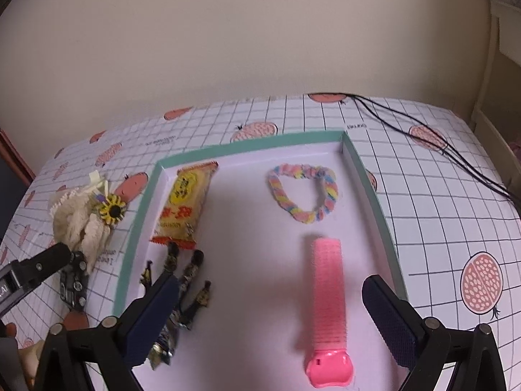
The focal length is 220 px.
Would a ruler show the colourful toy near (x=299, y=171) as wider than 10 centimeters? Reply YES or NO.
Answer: NO.
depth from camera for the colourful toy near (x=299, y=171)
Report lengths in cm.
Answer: 22.4 centimeters.
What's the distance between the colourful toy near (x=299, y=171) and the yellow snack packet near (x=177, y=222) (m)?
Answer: 0.130 meters.
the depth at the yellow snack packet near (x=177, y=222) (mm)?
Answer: 192 millimeters.
